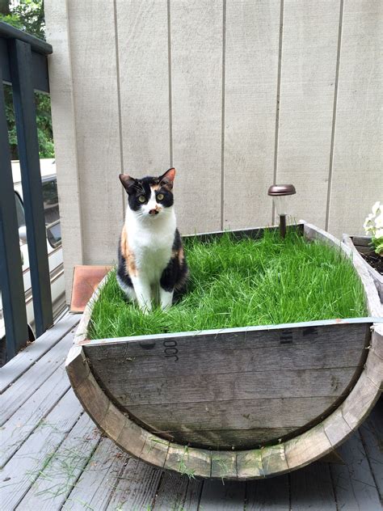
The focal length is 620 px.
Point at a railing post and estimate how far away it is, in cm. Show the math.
Pixel: (30, 180)
Endpoints: (18, 40), (44, 331)
Apparent span = √((44 − 18)² + (331 − 40)²) = 292 px
True span ≈ 88.0 cm
Depth = focal length × true span ÷ apparent span = 620 × 88.0 ÷ 292 = 186.8 cm
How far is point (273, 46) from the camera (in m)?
1.905
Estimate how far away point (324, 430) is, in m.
1.158
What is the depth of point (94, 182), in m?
2.073
